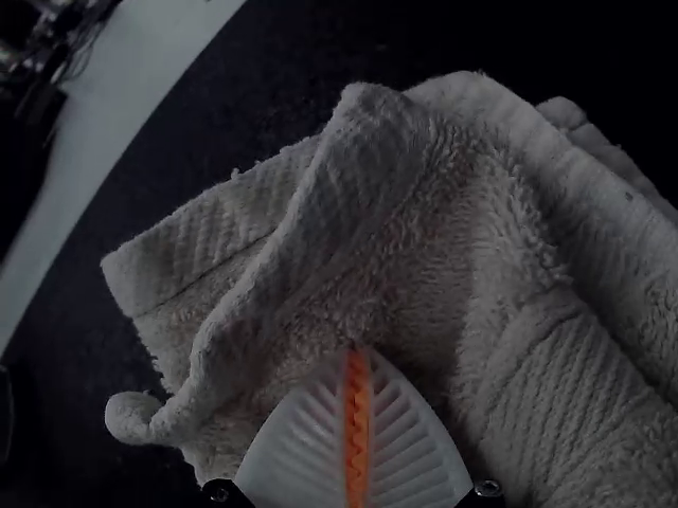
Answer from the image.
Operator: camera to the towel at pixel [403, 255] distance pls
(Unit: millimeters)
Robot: 127 millimeters
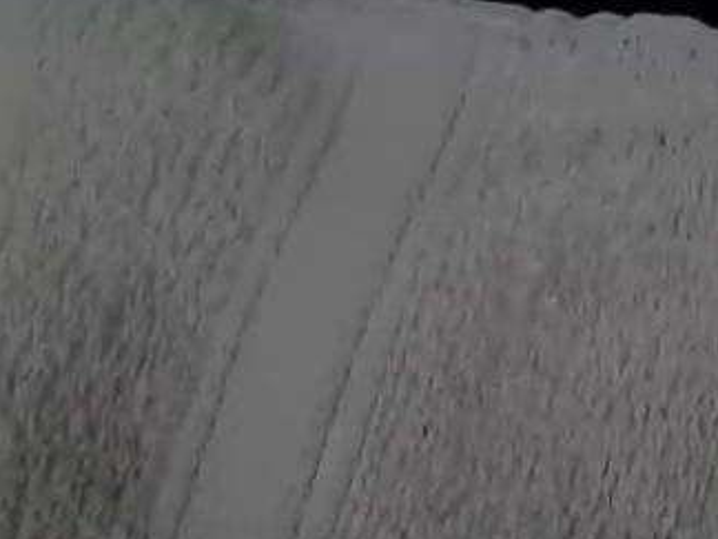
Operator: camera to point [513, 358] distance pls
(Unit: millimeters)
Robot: 160 millimeters
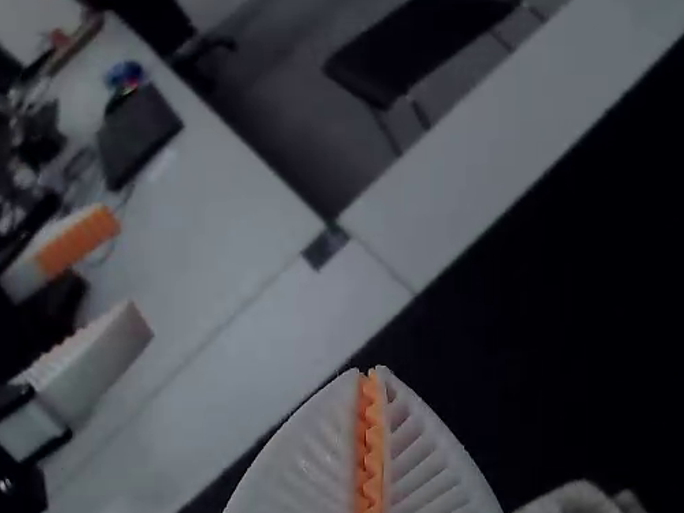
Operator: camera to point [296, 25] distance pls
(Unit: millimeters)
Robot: 3755 millimeters
